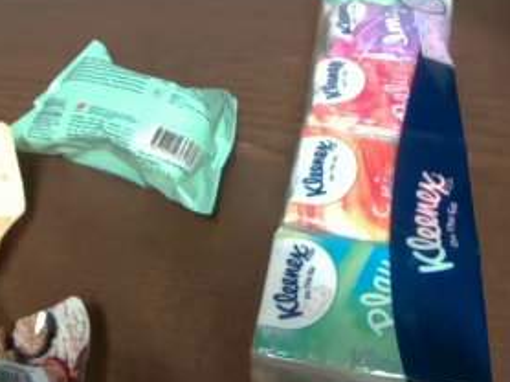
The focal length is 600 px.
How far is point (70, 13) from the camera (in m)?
0.46
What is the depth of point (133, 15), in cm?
45.3
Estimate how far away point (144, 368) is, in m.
0.24
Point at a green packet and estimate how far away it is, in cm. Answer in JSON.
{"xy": [127, 125], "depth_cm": 29.6}
